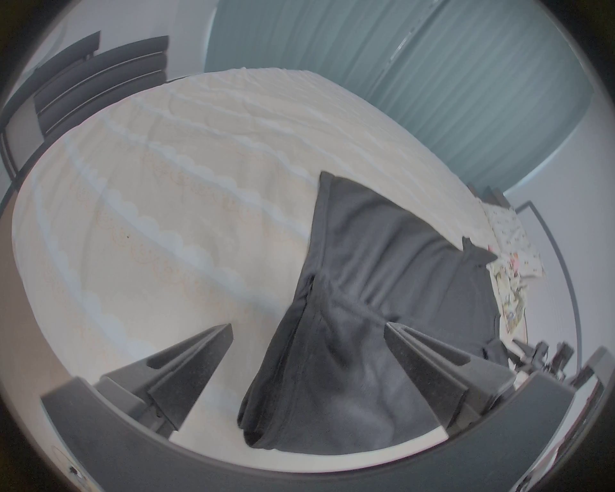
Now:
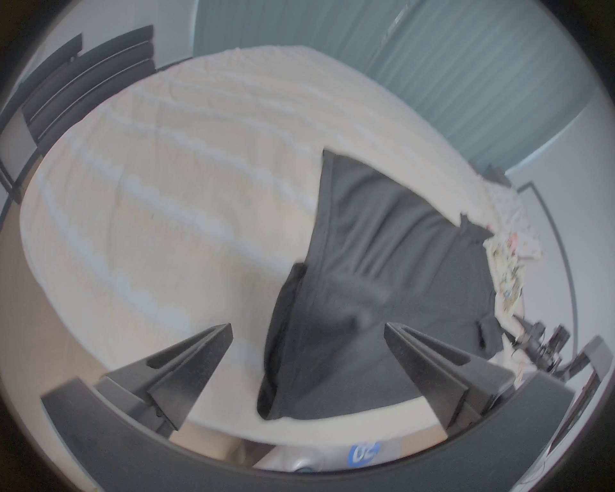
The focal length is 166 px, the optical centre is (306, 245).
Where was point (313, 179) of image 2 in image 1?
[307, 204]
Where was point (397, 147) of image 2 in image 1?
[397, 171]
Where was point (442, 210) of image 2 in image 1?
[445, 234]
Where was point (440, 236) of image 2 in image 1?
[445, 262]
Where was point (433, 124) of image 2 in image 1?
[430, 148]
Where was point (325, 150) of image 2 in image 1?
[322, 172]
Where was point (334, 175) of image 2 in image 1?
[331, 199]
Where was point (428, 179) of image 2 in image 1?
[429, 203]
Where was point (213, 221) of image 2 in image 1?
[190, 247]
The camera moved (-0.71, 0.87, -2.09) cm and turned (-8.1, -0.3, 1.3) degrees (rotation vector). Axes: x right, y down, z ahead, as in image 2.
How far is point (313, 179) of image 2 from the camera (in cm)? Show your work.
Same point in image 1: (307, 204)
Lens distortion: small
With the camera's turn undone = (307, 204) rotated by (8.1, 0.3, -1.3) degrees = (307, 178)
Parallax in x = 307 - 313 = -6 px, too small to triangulate
Depth by eye ≈ 19.3 cm
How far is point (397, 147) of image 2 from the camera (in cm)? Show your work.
Same point in image 1: (397, 171)
Lens distortion: too large to triangulate
Depth by eye ≈ 32.5 cm
